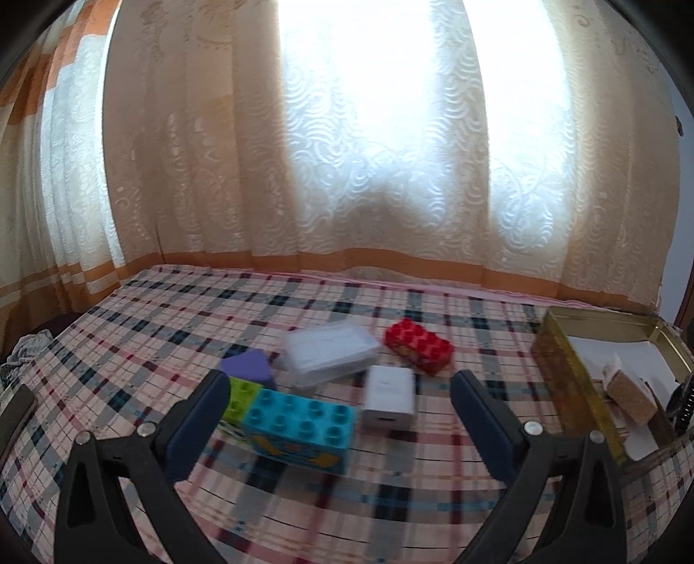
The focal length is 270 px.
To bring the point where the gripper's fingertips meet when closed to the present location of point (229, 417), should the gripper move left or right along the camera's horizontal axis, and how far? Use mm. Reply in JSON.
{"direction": "left", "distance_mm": 66}

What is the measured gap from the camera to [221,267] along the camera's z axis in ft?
1.421

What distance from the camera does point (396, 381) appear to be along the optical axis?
0.620 ft

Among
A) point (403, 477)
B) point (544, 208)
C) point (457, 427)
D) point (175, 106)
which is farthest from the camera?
point (175, 106)

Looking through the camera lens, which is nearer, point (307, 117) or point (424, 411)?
point (424, 411)

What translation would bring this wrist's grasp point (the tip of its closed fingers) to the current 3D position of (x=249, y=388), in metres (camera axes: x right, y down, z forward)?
(-0.057, 0.024, 0.024)

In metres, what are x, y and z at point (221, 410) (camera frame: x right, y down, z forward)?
(-0.047, 0.045, 0.092)

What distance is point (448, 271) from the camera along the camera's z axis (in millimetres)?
357

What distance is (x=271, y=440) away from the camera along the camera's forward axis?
0.447ft

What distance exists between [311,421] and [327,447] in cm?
1.8

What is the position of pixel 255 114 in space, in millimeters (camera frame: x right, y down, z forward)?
(-111, -241, 278)

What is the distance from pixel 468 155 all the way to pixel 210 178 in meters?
0.372

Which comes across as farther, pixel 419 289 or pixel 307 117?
pixel 419 289

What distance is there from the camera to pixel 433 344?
0.759 ft

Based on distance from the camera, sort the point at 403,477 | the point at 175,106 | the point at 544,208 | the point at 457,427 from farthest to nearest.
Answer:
the point at 175,106 → the point at 544,208 → the point at 457,427 → the point at 403,477

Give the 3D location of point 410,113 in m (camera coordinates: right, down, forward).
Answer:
(0.091, -0.233, 0.268)

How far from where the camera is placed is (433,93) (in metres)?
0.233

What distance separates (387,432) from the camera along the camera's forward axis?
0.170 meters

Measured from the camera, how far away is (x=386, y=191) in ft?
1.144

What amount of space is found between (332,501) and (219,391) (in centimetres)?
10.2

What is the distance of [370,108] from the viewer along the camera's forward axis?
0.958 feet

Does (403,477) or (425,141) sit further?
(425,141)

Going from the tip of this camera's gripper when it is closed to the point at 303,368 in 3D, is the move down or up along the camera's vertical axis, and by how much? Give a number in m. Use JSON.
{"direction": "down", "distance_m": 0.021}

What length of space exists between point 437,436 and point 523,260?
289mm

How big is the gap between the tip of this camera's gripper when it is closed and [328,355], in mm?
84

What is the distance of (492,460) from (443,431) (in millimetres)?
115
